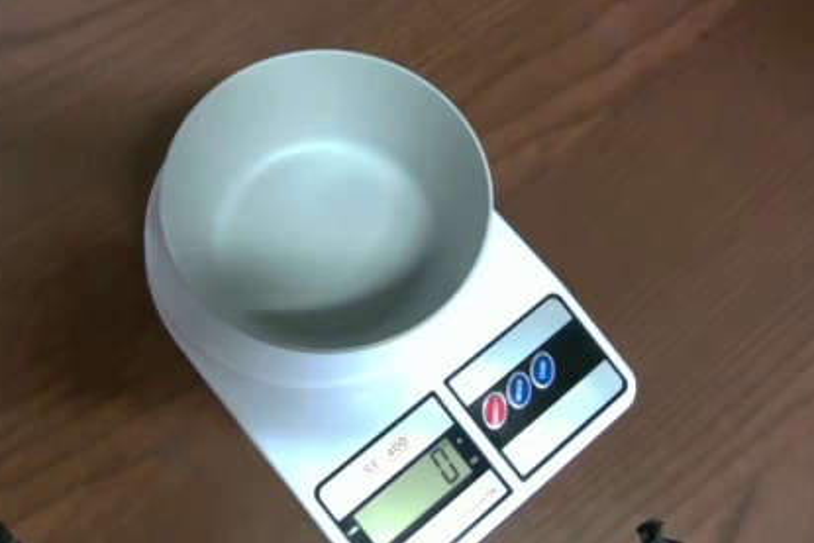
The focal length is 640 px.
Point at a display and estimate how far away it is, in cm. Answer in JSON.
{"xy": [438, 469], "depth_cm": 27.2}
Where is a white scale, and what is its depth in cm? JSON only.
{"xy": [416, 430], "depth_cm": 27.3}
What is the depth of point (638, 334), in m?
0.307
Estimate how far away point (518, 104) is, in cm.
33.7
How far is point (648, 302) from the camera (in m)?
0.311
